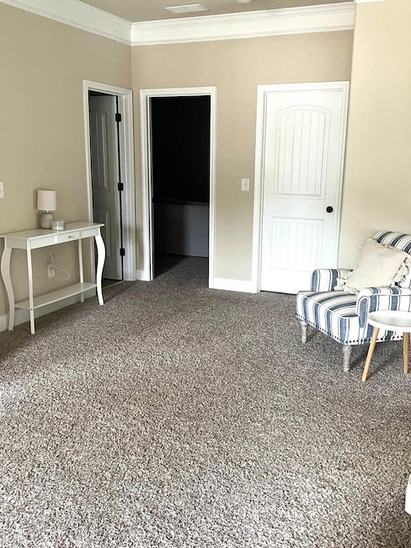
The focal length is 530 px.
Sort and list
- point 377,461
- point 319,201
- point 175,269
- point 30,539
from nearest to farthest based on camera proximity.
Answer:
point 30,539 → point 377,461 → point 319,201 → point 175,269

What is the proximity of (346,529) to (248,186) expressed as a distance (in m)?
3.85

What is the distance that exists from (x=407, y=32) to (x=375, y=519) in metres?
3.43

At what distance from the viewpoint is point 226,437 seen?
9.00 feet

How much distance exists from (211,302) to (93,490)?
300cm

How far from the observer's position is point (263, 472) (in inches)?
96.5

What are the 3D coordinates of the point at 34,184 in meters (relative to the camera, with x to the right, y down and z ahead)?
(-1.46, -0.76, 4.52)

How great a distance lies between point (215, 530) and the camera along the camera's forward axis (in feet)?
6.79

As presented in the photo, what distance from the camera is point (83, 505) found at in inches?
87.0

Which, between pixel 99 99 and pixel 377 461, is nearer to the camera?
pixel 377 461

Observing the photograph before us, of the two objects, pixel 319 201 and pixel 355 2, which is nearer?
pixel 355 2

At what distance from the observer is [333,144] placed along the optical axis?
5.03 meters

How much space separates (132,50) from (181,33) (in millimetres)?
599

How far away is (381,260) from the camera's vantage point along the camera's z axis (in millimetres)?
3721

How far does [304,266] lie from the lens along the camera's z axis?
538 cm

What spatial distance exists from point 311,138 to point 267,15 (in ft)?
3.97

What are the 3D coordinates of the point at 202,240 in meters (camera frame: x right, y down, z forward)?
(-0.04, -0.46, 7.37)

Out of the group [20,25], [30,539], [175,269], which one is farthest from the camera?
[175,269]

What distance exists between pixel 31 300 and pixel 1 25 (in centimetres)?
211

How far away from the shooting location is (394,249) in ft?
12.3

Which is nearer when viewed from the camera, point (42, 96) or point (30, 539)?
point (30, 539)

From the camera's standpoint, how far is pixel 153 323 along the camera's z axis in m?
4.53

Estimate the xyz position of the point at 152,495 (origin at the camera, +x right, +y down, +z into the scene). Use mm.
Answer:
(-227, 956, 2281)
